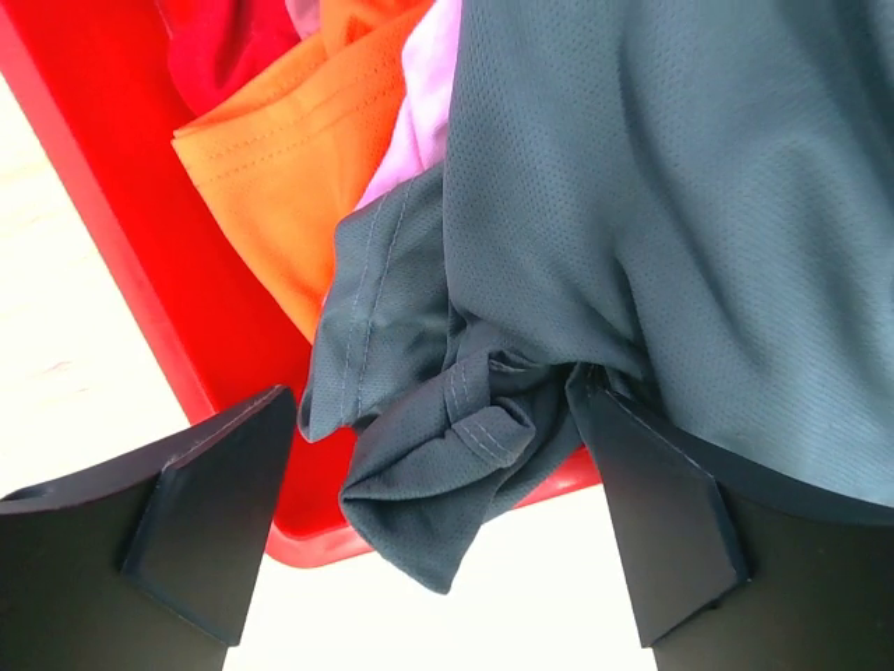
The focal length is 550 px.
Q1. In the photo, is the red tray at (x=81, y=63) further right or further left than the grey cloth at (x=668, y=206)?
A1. Left

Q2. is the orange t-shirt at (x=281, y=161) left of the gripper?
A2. Yes

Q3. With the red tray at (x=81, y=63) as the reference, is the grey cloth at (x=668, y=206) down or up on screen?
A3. Down

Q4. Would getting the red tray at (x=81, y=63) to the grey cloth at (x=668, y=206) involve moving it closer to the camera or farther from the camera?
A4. Closer

